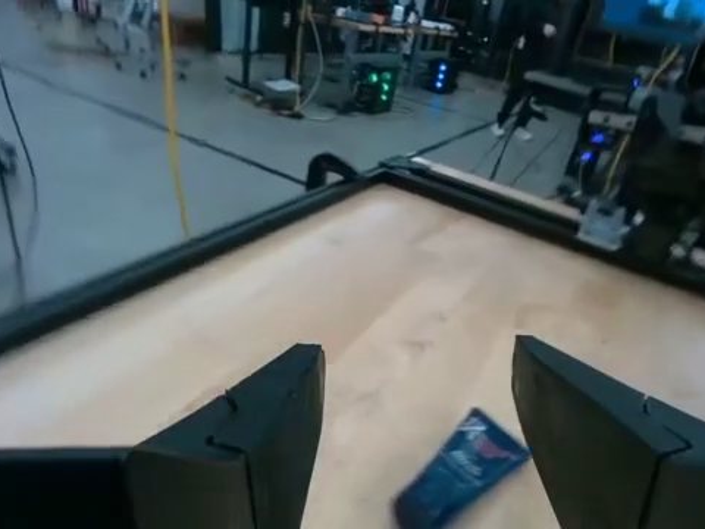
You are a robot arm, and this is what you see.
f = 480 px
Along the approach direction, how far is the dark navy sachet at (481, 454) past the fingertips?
4.9 in

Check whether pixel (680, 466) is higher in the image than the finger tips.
no

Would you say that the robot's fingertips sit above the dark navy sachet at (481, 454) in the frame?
yes

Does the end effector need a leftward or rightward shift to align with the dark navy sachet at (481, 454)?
right

